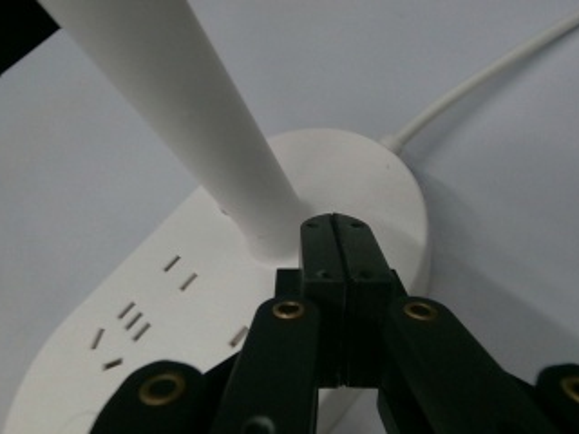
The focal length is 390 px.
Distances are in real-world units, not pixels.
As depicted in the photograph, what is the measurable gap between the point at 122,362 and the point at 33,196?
182 millimetres

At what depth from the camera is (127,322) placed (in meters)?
0.148

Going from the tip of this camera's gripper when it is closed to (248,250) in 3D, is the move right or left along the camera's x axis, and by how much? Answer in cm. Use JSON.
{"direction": "left", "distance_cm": 2.4}

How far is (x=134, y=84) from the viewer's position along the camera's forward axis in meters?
0.077

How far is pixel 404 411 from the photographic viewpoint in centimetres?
6.2

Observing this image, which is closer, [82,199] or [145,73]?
[145,73]

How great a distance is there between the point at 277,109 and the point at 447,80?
9.0 centimetres

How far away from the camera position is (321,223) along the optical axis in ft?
0.330

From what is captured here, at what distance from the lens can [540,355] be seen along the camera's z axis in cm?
12.6

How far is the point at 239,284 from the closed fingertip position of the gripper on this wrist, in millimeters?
42

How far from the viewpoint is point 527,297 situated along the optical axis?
13.5 cm

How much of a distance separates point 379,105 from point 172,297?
0.135m

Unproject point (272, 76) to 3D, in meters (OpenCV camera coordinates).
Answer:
(-0.011, -0.086, 0.240)

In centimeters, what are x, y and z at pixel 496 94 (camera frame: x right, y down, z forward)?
(9.6, -5.7, 18.1)

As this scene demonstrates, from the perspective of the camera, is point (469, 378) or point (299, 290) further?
point (299, 290)

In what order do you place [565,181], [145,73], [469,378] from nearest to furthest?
[469,378]
[145,73]
[565,181]

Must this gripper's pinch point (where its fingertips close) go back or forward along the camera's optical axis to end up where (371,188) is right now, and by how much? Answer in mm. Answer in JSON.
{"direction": "forward", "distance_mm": 31}

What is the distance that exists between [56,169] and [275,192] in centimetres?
22.3

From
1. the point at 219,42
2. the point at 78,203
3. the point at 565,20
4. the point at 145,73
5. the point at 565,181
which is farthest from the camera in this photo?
the point at 219,42

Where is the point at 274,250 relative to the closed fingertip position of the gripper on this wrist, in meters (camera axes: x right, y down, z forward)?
(-0.014, 0.005, 0.023)

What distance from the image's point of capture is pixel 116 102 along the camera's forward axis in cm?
28.9

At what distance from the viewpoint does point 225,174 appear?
0.336 ft

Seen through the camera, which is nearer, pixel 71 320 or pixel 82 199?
pixel 71 320

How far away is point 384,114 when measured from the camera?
0.641 feet

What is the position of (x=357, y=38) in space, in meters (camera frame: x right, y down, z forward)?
(0.040, -0.105, 0.231)

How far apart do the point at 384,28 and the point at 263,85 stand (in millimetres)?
78

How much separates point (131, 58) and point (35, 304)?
0.195 meters
